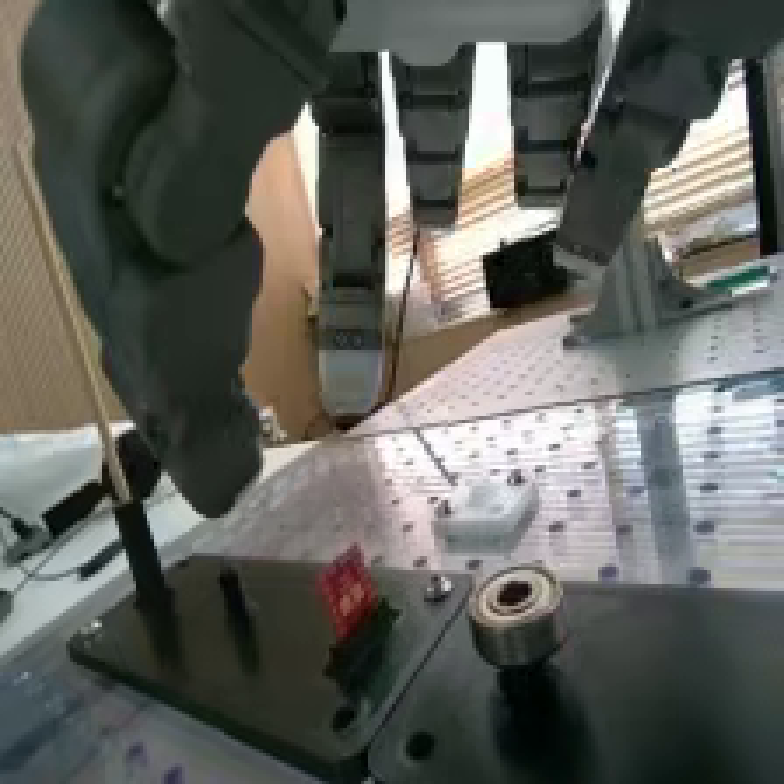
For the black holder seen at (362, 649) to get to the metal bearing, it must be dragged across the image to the right.
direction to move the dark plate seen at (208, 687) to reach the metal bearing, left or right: right
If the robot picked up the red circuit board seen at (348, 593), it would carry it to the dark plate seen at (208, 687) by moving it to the left in the frame.
